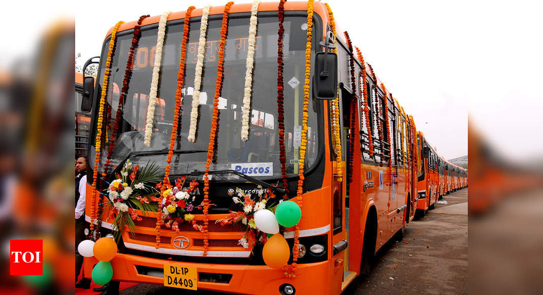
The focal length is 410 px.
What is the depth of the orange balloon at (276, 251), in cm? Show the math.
Opposite edges: (276, 233), (276, 268)
Real size ~ 29.6 cm
Apparent size = 268 - 233 = 35 px
Depth = focal length * real size / apparent size = 410 * 29.6 / 35 = 346.7 cm
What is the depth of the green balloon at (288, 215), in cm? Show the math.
Opposite edges: (287, 200), (287, 227)
Real size ~ 22.7 cm
Apparent size = 227 - 200 = 27 px
Depth = focal length * real size / apparent size = 410 * 22.7 / 27 = 344.7 cm
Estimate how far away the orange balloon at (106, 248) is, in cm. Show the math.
Opposite edges: (92, 249), (117, 249)
Real size ~ 23.4 cm
Apparent size = 117 - 92 = 25 px
Depth = focal length * real size / apparent size = 410 * 23.4 / 25 = 383.8 cm
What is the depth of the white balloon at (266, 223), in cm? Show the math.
Opposite edges: (254, 221), (277, 221)
Real size ~ 20.0 cm
Apparent size = 277 - 254 = 23 px
Depth = focal length * real size / apparent size = 410 * 20.0 / 23 = 356.5 cm
